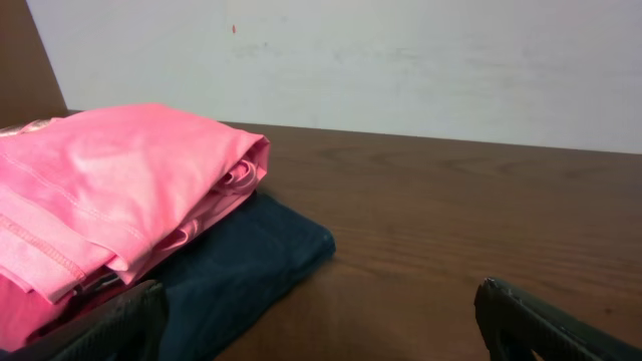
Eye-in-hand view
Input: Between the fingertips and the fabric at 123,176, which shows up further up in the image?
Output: the fabric at 123,176
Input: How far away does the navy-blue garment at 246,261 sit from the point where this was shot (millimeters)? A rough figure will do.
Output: 256 millimeters
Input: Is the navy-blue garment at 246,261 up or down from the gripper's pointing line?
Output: down
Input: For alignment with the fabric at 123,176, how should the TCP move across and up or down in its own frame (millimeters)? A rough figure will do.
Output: 140 millimeters left, then 25 millimeters down
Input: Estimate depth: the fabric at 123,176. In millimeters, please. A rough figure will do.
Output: 227 millimeters
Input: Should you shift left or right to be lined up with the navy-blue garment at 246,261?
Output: left
